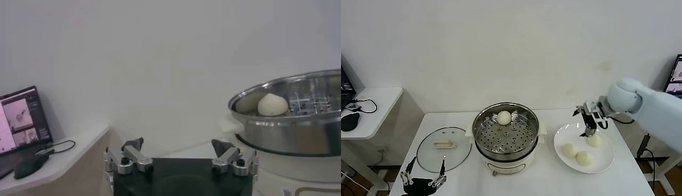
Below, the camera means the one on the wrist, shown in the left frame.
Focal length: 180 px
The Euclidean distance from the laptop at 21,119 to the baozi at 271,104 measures 949 millimeters.
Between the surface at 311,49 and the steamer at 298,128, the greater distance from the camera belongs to the surface at 311,49.
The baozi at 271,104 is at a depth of 462 millimeters.
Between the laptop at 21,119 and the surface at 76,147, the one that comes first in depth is the surface at 76,147.
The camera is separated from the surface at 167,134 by 747 millimeters.
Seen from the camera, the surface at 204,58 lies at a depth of 672 millimeters.
